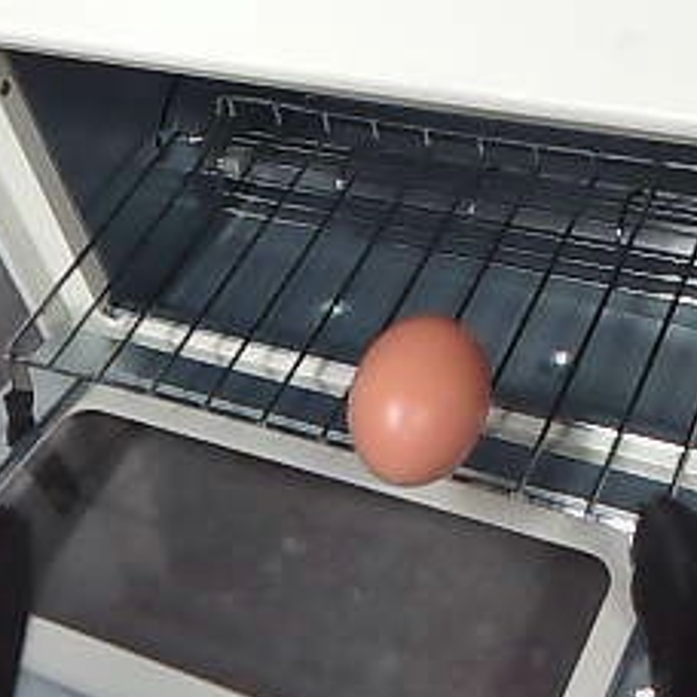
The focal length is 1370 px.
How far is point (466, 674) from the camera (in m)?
0.469
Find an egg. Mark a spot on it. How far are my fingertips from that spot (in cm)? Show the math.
Where the fingertips would meet: pixel (341, 546), depth ~ 12.3 cm
Egg: pixel (417, 401), depth ~ 43.6 cm
Ahead = object depth - fingertip depth = 43.6 - 12.3 = 31.3 cm
Right of the fingertips ~ 2.7 cm
Down from the fingertips ~ 3.0 cm
Distance = sqrt(ahead**2 + right**2 + down**2) = sqrt(31.3**2 + 2.7**2 + 3.0**2) = 31.6 cm
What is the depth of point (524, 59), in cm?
37.4
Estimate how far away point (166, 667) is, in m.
0.494
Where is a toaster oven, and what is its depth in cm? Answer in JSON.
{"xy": [643, 59], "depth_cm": 36.4}
